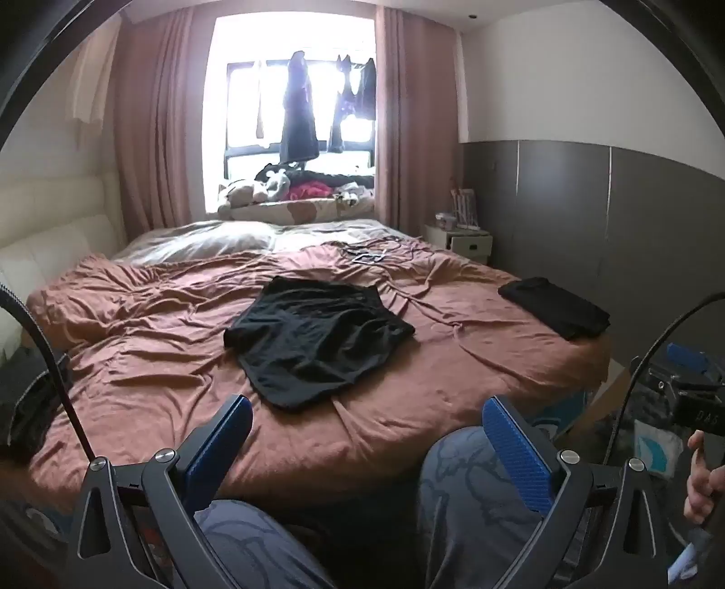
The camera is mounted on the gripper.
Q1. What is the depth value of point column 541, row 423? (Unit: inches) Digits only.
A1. 18.7

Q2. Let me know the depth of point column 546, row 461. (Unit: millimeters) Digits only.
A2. 65

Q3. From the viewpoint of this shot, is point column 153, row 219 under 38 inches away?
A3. No.

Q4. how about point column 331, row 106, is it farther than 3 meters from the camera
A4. No.

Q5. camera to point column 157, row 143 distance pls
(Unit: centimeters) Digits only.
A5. 114.3

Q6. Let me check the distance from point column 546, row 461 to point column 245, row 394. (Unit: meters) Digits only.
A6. 0.407

